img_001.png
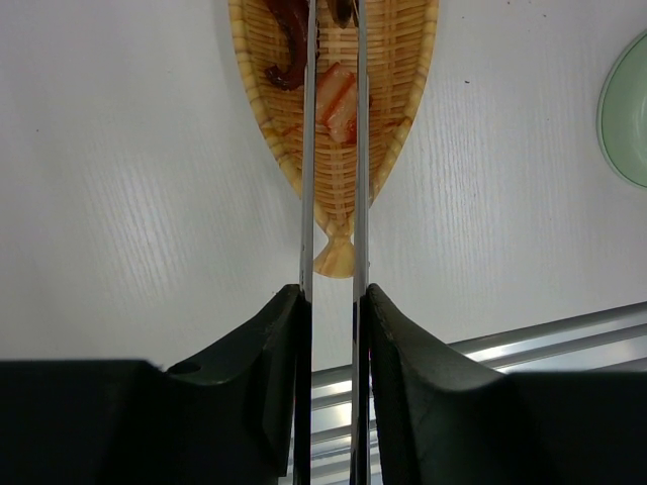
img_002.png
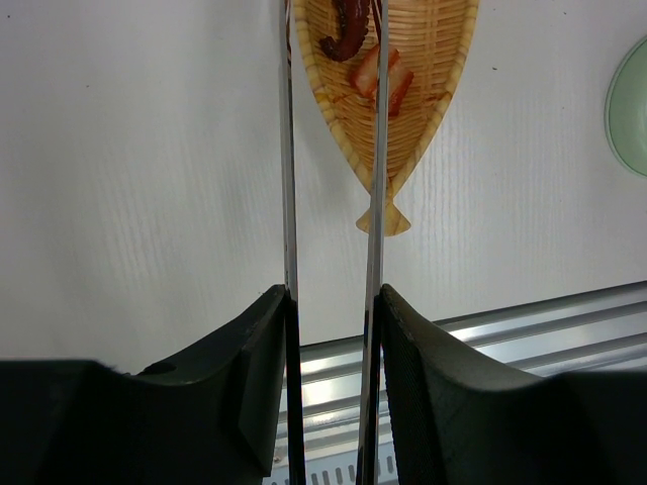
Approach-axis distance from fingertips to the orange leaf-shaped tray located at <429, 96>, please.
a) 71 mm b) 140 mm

b

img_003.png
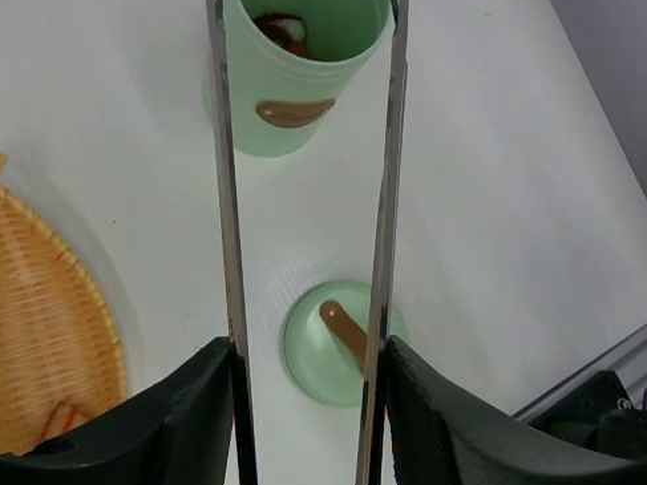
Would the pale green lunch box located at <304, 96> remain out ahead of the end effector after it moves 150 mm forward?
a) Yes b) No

a

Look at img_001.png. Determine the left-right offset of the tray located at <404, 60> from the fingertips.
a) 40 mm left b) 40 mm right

b

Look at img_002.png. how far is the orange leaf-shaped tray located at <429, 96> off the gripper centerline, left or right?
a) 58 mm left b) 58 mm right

b

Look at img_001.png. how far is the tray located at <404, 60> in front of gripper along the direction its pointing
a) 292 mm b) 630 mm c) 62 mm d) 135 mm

d

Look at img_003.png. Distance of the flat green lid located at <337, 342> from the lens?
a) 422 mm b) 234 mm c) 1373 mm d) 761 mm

a

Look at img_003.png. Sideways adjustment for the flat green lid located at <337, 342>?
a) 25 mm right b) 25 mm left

a

